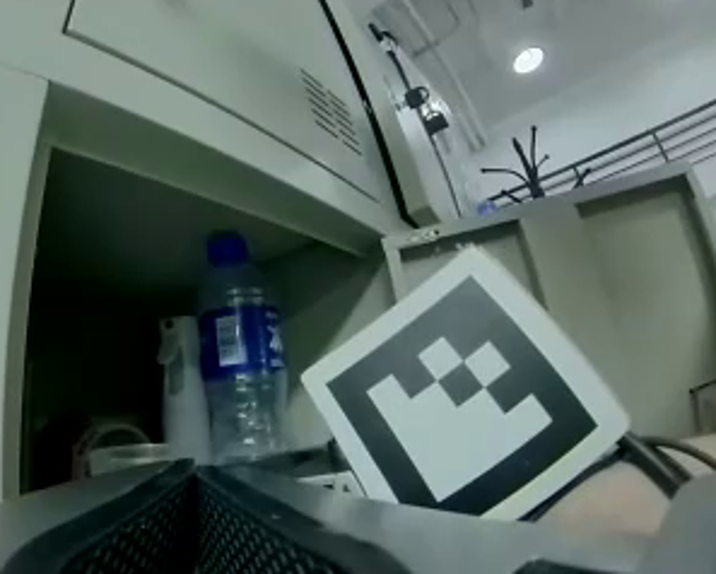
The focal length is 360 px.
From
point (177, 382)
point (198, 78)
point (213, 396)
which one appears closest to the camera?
point (198, 78)

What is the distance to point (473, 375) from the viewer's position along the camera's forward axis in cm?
10.0

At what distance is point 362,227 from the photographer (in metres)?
0.267

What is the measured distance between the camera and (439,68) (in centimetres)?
463.7

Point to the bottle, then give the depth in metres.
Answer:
(237,360), 0.230 metres

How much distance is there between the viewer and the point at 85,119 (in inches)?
3.95

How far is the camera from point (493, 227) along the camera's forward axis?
282mm

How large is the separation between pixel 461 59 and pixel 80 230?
18.142 feet

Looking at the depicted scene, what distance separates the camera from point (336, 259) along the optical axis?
330 mm

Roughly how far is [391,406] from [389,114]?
1.104ft

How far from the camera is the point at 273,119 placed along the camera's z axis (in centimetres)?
20.0

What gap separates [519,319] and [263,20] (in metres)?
0.278

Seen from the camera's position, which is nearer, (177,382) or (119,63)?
(119,63)

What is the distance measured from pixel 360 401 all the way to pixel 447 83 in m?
5.678

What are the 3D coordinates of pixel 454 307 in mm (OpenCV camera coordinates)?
(27, 6, 107)

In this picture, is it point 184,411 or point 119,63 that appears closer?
point 119,63

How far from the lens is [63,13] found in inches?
3.52

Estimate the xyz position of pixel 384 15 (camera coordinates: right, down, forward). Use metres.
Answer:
(0.530, -3.014, 3.763)
